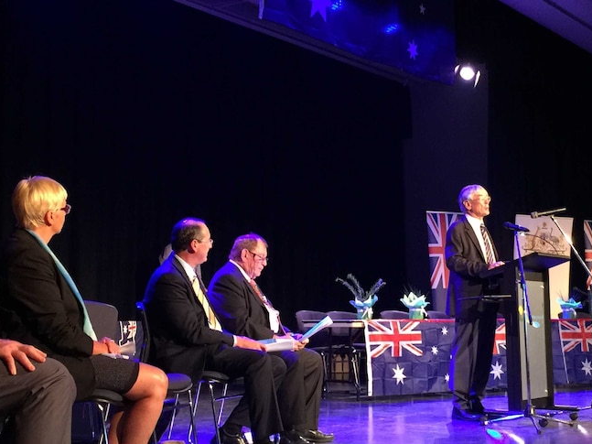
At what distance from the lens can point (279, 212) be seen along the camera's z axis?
379 inches

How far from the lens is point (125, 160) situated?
791 cm

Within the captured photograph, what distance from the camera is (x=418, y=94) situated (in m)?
11.5

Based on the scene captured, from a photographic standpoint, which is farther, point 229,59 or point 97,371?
point 229,59

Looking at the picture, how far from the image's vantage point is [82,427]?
4.22 metres

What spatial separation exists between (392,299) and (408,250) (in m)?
0.85

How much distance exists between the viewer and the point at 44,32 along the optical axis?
7.29 metres

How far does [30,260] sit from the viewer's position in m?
2.52

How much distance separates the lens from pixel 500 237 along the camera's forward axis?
10786mm

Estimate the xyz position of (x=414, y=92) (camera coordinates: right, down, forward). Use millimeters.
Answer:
(1763, -1926, 11581)

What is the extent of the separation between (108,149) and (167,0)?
6.35 feet

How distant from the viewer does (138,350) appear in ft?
22.1

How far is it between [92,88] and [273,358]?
447cm

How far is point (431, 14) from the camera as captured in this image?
832 centimetres

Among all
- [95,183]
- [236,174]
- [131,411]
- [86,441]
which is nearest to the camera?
[131,411]

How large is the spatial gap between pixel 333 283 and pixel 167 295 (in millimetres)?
6475

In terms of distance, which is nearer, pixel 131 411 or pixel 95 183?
pixel 131 411

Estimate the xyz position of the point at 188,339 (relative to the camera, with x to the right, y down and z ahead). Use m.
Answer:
(-0.51, 0.56, 3.74)

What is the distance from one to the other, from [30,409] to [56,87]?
566 cm

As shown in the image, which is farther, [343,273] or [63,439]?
[343,273]

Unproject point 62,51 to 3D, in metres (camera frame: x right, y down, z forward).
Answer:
(-2.23, -1.63, 7.44)

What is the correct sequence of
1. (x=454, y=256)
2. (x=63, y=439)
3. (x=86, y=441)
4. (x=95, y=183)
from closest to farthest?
(x=63, y=439) < (x=86, y=441) < (x=454, y=256) < (x=95, y=183)

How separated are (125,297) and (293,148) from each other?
312 cm
